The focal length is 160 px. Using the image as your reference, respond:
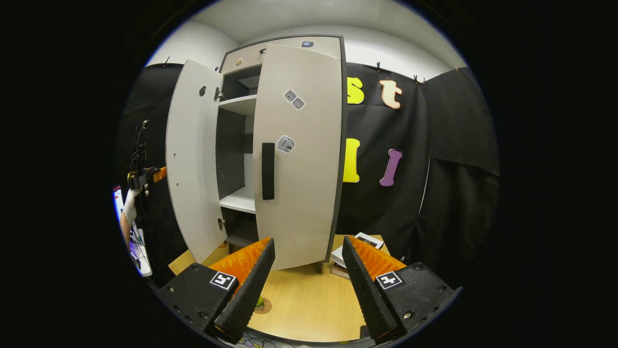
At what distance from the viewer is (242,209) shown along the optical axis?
1.882 feet

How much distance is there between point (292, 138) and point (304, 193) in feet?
0.59

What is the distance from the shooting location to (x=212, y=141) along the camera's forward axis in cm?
52.6

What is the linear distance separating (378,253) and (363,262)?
18 millimetres

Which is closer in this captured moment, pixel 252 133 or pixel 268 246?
pixel 268 246

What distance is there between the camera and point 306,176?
434mm

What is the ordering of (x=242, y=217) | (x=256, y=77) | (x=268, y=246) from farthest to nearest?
(x=242, y=217) → (x=256, y=77) → (x=268, y=246)

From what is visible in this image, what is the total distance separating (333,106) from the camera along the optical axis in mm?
408

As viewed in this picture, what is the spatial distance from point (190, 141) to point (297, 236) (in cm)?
53.0

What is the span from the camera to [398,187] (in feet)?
3.13

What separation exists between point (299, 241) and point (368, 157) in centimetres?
74.6

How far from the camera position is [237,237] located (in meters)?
0.63

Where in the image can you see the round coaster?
[265, 306]

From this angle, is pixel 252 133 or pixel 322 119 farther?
pixel 252 133

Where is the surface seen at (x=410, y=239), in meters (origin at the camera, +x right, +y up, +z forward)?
(0.889, -0.607, 0.976)

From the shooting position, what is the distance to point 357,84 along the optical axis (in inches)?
33.55

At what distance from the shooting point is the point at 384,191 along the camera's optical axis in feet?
3.20

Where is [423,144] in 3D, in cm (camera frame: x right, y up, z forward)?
(85.4, 27.2, 86.8)
